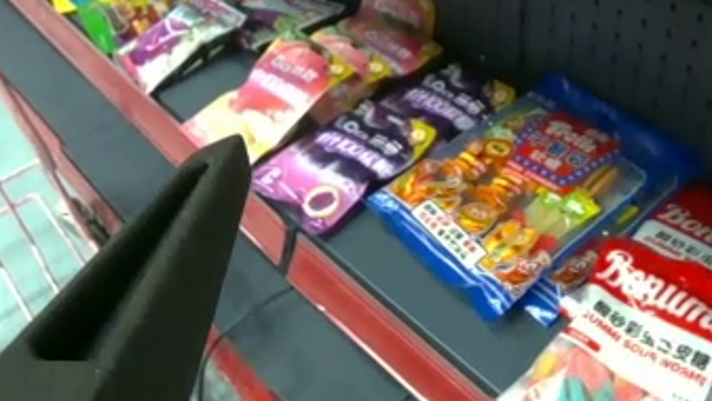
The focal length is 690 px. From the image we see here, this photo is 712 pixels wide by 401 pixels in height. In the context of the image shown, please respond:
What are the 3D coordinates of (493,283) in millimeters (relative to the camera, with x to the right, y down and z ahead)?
(103, 62, 507)

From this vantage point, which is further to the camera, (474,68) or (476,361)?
(474,68)

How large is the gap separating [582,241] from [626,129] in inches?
5.43

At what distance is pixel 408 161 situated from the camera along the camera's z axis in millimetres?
645

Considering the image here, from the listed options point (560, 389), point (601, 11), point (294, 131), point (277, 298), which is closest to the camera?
point (560, 389)

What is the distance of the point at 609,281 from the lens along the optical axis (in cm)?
47.7

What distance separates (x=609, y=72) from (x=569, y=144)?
0.093m

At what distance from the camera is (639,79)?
1.964 feet

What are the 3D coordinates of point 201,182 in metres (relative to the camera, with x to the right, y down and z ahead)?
(-0.024, -0.003, 0.117)

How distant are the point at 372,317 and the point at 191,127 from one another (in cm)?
31.0

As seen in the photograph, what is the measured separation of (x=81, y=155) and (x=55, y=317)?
1.273m

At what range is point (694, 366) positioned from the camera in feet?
1.377

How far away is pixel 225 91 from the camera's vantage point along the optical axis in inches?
31.02

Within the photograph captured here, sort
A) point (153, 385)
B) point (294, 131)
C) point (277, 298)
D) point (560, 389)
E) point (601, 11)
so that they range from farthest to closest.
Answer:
point (277, 298) > point (294, 131) > point (601, 11) > point (560, 389) > point (153, 385)

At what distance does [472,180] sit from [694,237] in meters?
0.187

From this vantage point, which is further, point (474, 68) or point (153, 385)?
point (474, 68)

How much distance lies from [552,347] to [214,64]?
1.734ft

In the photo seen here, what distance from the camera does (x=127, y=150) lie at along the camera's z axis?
1.261 meters

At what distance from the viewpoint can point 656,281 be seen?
46.6 cm

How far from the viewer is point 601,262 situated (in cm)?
49.1

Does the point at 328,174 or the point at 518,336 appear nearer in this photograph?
the point at 518,336

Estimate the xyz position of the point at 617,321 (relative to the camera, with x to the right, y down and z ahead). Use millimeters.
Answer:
(180, 84, 459)

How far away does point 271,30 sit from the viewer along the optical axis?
33.62 inches
